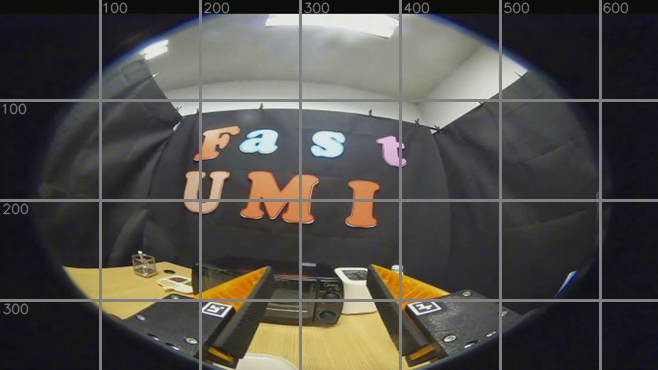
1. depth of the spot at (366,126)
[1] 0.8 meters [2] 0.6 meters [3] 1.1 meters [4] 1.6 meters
3
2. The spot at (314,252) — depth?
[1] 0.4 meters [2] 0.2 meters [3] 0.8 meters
3
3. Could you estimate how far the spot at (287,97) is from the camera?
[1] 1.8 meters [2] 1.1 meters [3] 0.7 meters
1
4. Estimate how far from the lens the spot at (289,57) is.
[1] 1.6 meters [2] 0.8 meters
1
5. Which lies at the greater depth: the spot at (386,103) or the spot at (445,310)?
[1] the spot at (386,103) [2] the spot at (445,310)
1
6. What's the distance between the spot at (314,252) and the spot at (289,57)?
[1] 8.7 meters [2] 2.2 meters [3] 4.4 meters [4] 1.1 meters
2
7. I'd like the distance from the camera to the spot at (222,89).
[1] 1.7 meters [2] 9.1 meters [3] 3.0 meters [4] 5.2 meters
1
